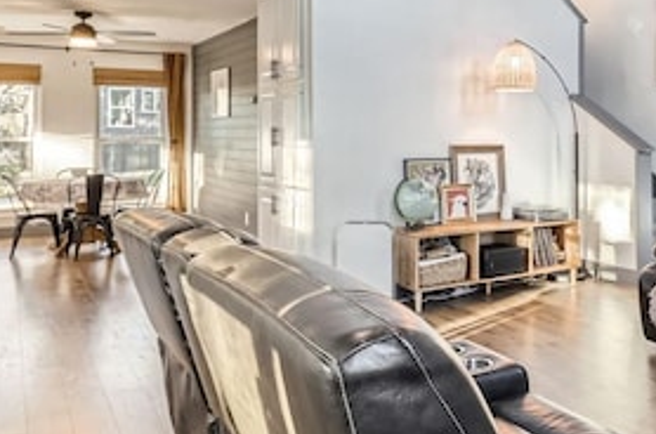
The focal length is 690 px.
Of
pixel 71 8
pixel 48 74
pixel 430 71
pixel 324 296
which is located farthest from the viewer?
pixel 48 74

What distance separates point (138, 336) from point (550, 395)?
98.1 inches

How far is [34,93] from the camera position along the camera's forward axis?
9.25 meters

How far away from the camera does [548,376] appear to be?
3443 mm

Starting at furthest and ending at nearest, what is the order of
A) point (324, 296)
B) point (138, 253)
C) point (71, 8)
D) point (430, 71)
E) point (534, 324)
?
point (71, 8)
point (430, 71)
point (534, 324)
point (138, 253)
point (324, 296)

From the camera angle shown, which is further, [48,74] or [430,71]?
[48,74]

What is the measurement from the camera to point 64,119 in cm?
932

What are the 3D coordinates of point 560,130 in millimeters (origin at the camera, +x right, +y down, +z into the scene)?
(2010, -734, 5657)

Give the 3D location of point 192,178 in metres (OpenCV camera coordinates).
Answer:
(-1.68, -0.56, 9.67)

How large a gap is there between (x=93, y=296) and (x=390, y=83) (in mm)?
2674

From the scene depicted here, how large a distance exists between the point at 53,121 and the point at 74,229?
96.7 inches

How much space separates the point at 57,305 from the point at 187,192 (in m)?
4.40

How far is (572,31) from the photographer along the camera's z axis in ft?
18.8

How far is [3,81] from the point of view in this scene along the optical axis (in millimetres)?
9047

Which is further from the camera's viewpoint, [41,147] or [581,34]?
[41,147]

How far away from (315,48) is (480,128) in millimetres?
1494

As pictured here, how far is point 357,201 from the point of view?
5015 mm

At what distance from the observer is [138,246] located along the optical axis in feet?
7.30

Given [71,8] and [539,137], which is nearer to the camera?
[539,137]

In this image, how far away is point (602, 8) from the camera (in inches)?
245

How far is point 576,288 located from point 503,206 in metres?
0.87

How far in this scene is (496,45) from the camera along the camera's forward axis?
5.37m

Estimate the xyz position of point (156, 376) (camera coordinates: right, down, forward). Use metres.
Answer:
(-0.79, 0.76, 3.83)
